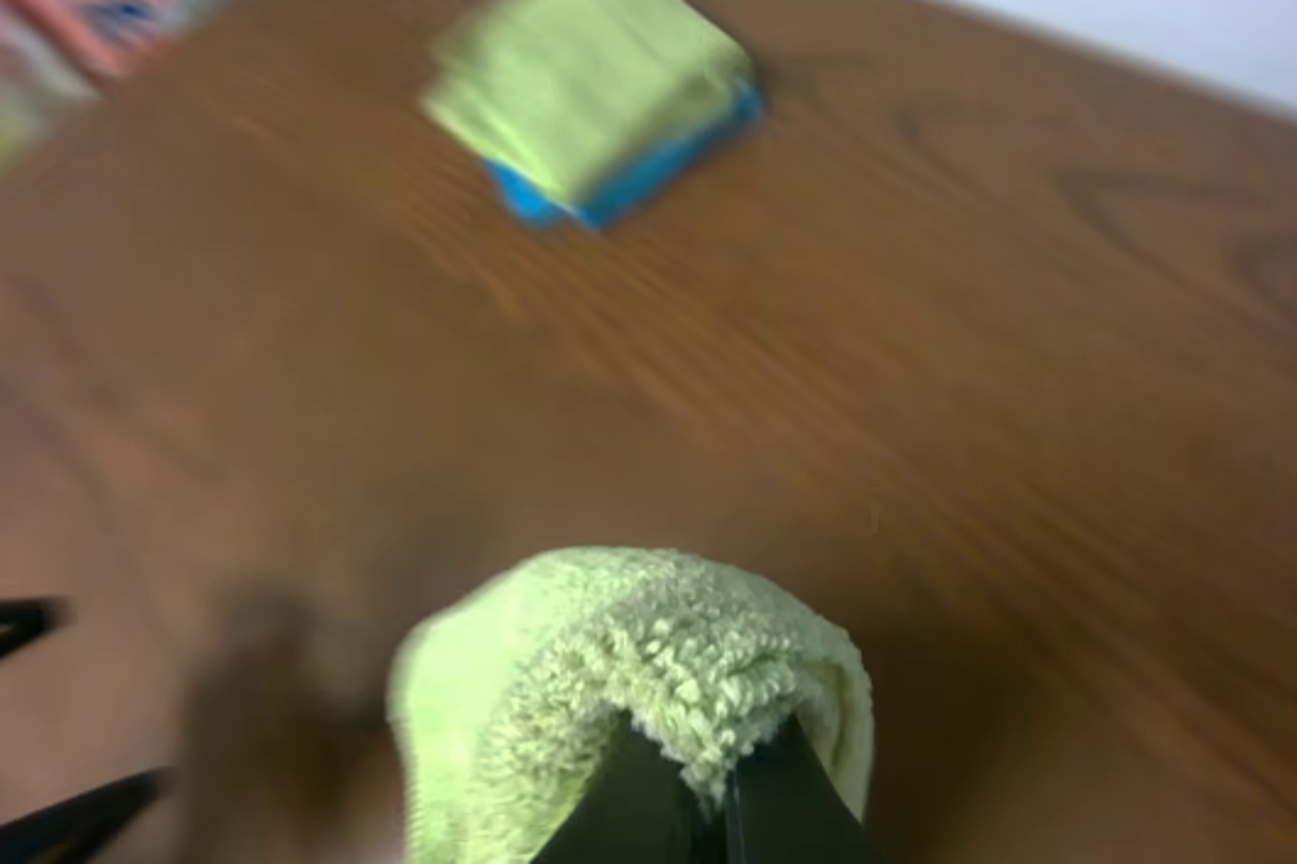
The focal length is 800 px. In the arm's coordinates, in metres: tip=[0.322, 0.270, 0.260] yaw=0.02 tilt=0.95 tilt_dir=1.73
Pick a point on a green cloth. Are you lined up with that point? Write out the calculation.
Green cloth: at (593, 69)
Where the gripper would land if lowered vertically: (826, 818)
Gap right in the picture ≈ -0.100 m
Gap up in the picture ≈ 0.378 m
Picture right, in the arm's axes = (cos(yaw), sin(yaw)) = (cos(0.02), sin(0.02)) = (1.000, 0.020)
Picture up, in the arm's axes = (-sin(yaw), cos(yaw)) = (-0.020, 1.000)
Move = gap right × picture right + gap up × picture up = -0.100 × (1.000, 0.020) + 0.378 × (-0.020, 1.000) = (-0.108, 0.376) m
Goal = tip + move = (0.322, 0.270) + (-0.108, 0.376) = (0.214, 0.646) m
Length of the move = √((-0.108)² + 0.376²) = 0.391 m
Lined up (within 0.02 m)? 0.391 ≥ 0.02, so no
